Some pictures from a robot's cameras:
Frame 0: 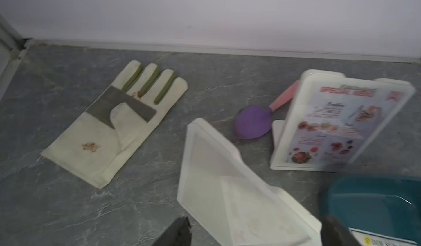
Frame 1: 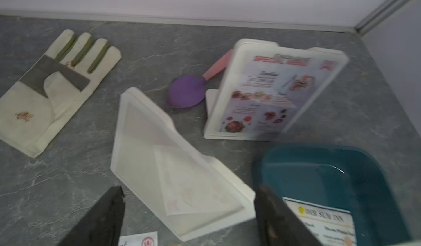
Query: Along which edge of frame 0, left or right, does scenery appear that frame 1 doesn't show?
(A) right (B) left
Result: B
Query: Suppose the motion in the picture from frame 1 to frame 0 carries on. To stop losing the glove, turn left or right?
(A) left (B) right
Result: B
